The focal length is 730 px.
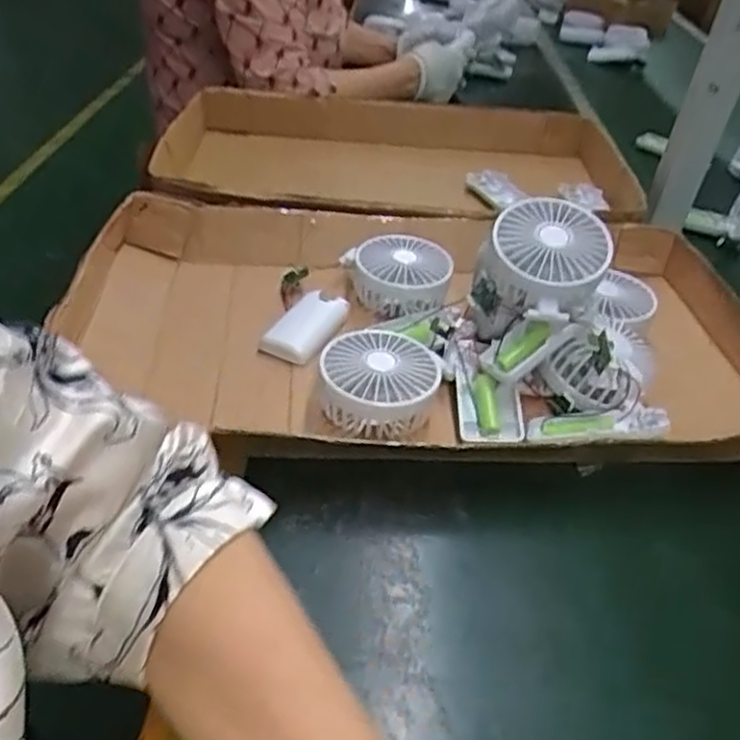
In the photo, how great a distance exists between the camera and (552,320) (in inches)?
20.41

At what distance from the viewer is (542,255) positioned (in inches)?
21.19

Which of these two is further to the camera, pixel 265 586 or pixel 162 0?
pixel 162 0

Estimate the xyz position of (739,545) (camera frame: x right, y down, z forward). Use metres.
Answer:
(0.248, 0.118, 0.490)

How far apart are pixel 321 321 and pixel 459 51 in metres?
0.734

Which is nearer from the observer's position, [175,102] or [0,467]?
[0,467]

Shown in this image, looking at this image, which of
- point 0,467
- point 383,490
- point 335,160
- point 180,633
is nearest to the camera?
point 0,467

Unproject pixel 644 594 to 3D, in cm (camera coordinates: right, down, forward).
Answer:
(16.7, 13.7, 44.4)

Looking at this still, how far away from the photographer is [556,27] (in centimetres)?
168.2

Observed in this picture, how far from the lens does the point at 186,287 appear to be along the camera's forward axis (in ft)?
2.268

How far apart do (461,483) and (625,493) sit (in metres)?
0.116

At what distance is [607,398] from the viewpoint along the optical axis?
54.8 centimetres

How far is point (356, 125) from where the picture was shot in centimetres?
98.9

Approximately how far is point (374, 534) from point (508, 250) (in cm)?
22.8

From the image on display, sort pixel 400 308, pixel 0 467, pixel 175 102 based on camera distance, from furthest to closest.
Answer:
1. pixel 175 102
2. pixel 400 308
3. pixel 0 467

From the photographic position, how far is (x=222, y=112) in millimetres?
1016

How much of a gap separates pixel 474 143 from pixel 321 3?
1.101 ft

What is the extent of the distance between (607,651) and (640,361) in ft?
0.758

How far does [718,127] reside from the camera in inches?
31.64

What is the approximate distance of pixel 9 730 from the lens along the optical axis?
0.772 ft

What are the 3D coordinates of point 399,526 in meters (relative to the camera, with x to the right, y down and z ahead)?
(0.019, 0.101, 0.471)

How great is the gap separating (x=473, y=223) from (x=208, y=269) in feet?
0.862

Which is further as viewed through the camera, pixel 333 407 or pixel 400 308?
pixel 400 308
